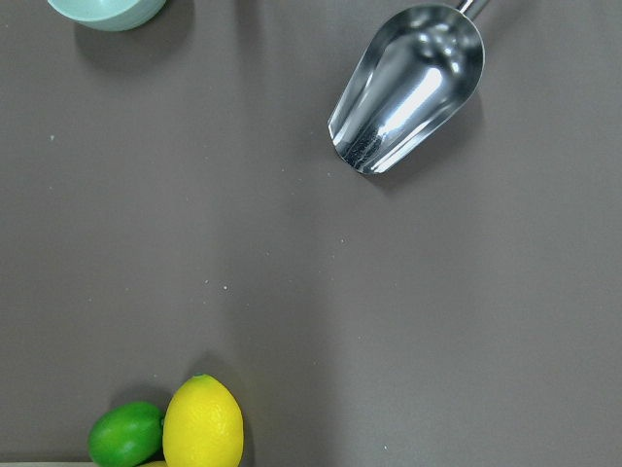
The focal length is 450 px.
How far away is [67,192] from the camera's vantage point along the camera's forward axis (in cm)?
46.4

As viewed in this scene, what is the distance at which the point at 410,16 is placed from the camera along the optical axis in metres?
0.382

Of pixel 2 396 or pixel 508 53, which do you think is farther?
pixel 2 396

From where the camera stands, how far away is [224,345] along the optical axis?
422 millimetres

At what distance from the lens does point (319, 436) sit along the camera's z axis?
0.401 metres

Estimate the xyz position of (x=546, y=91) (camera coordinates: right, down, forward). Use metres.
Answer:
(0.207, -0.124, 0.396)

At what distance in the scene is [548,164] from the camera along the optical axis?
0.390 metres

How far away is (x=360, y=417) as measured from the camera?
39.7 centimetres

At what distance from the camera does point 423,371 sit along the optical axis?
39.2 cm

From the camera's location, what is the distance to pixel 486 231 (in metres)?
0.394

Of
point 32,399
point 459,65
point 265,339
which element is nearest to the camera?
point 459,65

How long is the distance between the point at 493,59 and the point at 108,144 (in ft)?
1.256

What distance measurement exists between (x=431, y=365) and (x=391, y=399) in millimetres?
46

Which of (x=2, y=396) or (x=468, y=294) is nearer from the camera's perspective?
(x=468, y=294)

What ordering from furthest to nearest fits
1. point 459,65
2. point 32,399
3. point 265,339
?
point 32,399 → point 265,339 → point 459,65

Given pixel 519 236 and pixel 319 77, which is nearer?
pixel 519 236

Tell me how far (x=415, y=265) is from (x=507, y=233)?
83mm

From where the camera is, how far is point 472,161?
40.1 cm

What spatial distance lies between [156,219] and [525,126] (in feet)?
1.162

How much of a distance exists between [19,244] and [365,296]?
36.1cm

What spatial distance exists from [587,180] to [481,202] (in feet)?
0.292

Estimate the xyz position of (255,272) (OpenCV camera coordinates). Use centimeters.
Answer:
(-5.4, 3.8, 42.4)

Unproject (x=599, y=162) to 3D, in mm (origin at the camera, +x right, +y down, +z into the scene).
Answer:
(246, -59, 384)
